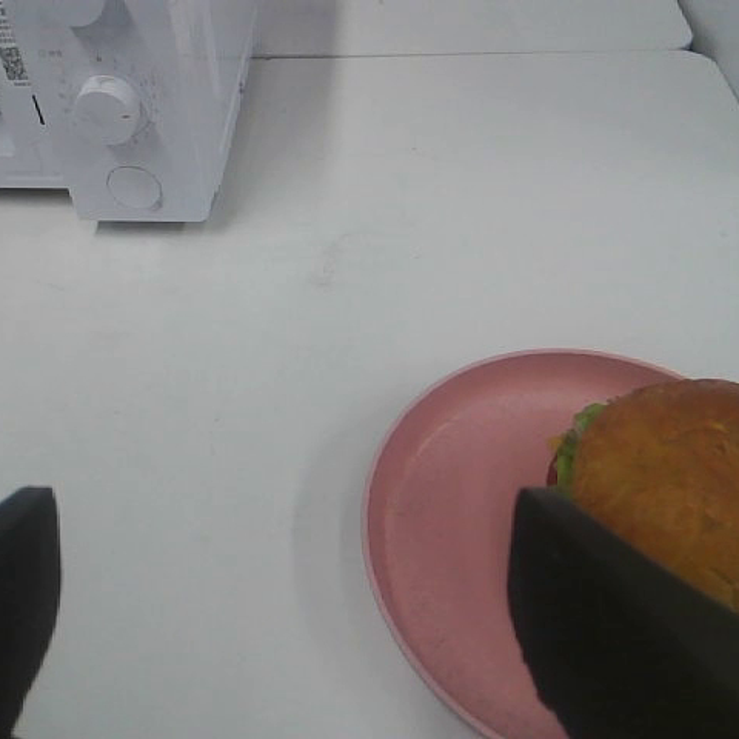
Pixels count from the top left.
If I want the jaws centered on the microwave at column 165, row 93 vertically in the wrist view, how far up or down do I go?
a: down by 4.6cm
b: up by 4.6cm
b
Does the pink plate at column 456, row 479 appear on the left or right relative to the tool tip?
a: left
b: right
b
Say whether the burger at column 679, row 493 is less than 40cm from the pincer tips.
a: Yes
b: No
a
What is the distance between the camera and the pink plate at column 456, row 479?
a: 17.5cm
b: 38.5cm
b
Camera view: the microwave at column 165, row 93 left or right of the gripper?
a: left
b: right
a
How far past the fingertips, in the pointing direction, is the microwave at column 165, row 93?
a: 37.9cm
b: 23.1cm
a
